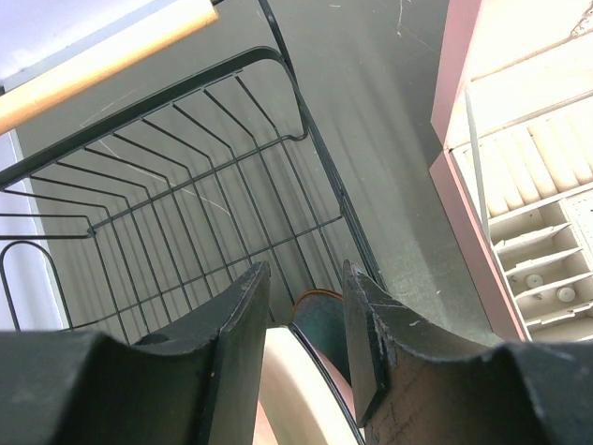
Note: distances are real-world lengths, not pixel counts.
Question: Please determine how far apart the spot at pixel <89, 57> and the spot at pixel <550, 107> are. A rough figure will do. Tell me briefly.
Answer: ~13 inches

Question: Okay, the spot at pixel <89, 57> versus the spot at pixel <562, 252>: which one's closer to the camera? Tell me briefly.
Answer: The spot at pixel <89, 57> sits closer.

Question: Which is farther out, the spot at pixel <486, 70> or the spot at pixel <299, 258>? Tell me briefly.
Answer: The spot at pixel <299, 258> lies farther out.

